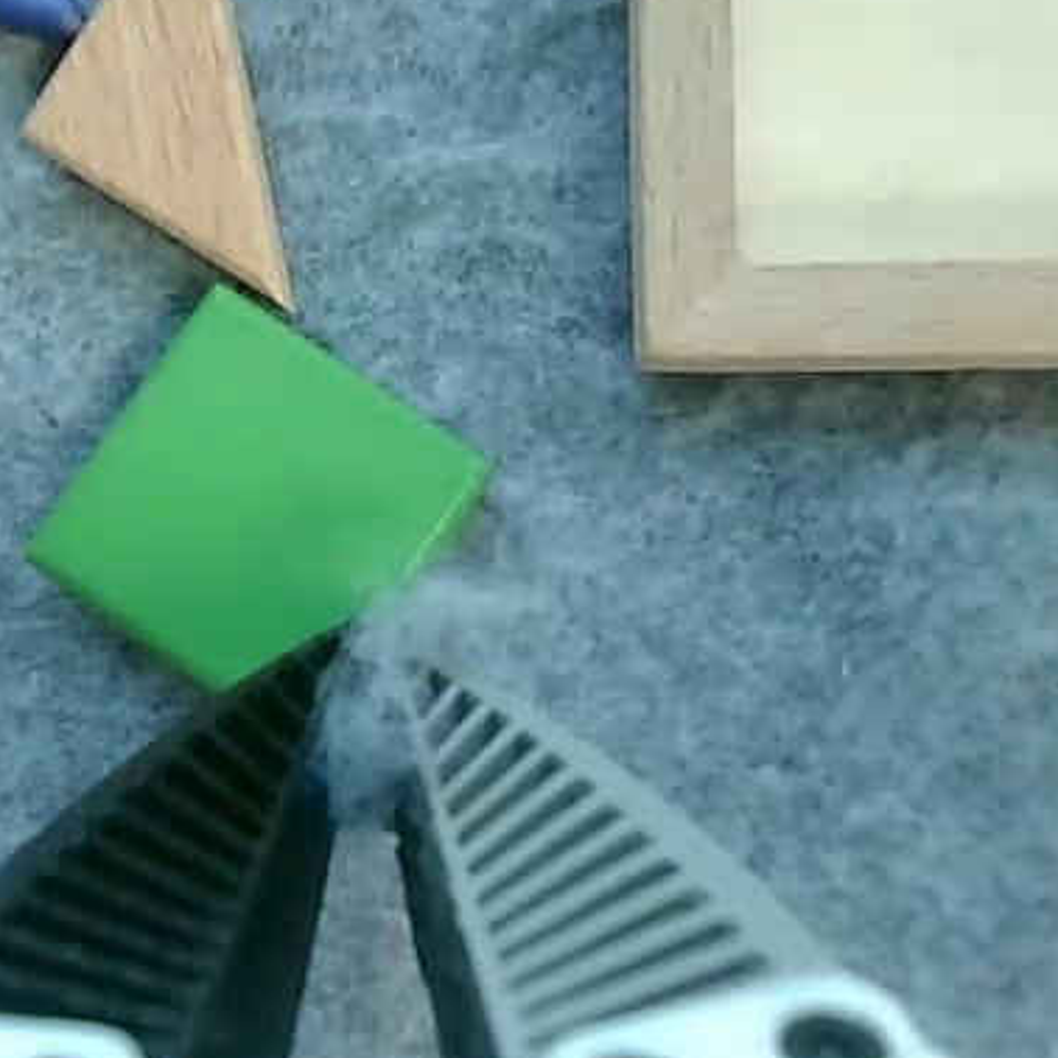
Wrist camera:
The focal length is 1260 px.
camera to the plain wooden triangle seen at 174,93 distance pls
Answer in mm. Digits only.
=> 134
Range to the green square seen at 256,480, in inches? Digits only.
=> 5.1
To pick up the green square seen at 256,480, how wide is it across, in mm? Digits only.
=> 33
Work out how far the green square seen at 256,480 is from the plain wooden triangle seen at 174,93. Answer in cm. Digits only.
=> 4.2
